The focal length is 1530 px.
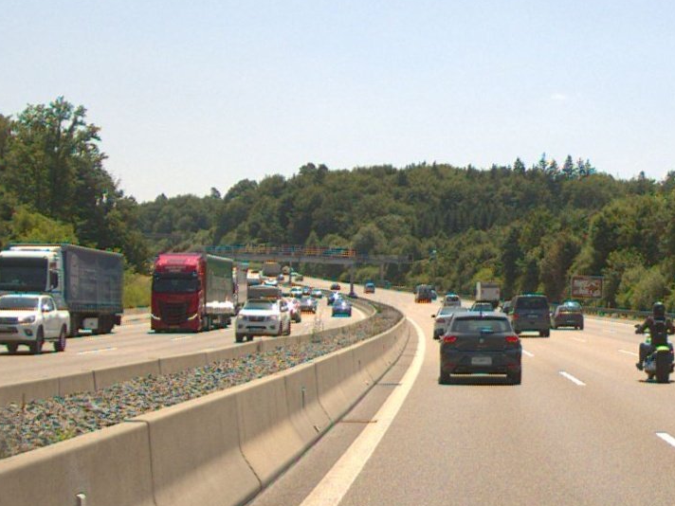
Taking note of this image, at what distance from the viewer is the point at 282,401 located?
1596 centimetres

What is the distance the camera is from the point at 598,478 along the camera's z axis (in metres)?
13.9

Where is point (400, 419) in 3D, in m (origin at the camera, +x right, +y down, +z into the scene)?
(0.88, 2.22, 21.44)

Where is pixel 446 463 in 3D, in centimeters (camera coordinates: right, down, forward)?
(109, 201, 1520)

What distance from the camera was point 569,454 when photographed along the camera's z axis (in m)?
16.4

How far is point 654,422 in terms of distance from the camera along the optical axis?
2067 cm

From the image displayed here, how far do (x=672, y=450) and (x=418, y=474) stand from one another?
143 inches

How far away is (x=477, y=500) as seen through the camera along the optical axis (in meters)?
12.3

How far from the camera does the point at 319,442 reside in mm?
17850

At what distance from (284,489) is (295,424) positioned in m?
3.45

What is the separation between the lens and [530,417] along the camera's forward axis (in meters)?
21.8

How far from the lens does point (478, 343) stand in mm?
29692

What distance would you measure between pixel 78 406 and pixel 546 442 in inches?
236

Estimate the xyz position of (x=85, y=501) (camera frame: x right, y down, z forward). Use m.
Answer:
(-1.22, 1.16, 7.62)

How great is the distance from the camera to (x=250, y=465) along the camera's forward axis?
12926 millimetres
